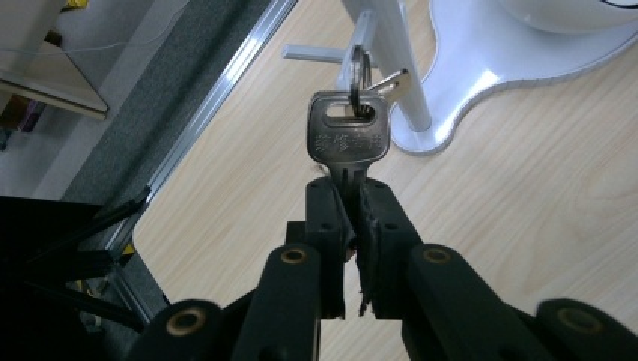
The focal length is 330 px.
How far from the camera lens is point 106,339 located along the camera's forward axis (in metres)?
1.261

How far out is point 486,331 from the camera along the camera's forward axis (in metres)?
0.050

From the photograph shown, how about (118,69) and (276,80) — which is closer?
(276,80)

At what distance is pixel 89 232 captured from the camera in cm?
121.4

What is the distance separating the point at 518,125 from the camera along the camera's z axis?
277mm

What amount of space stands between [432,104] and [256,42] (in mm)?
1204

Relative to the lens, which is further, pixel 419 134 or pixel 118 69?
pixel 118 69

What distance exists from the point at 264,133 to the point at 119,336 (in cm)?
134.9

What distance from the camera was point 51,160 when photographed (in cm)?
180.4

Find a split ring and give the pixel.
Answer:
[358, 77]

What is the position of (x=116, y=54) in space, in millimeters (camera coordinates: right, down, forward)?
(-1055, -657, 1688)

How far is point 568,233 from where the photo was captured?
25.3 centimetres

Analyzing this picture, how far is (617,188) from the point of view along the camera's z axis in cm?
24.6

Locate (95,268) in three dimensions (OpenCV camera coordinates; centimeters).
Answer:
(-86.7, 34.0, 125.6)

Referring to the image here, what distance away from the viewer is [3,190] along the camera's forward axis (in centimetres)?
197.2

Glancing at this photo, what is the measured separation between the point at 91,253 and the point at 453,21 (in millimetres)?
1477

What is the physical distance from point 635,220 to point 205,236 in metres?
0.402

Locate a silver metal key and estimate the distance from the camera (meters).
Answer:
[346, 131], 0.108 meters

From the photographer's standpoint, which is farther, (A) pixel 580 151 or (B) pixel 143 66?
(B) pixel 143 66
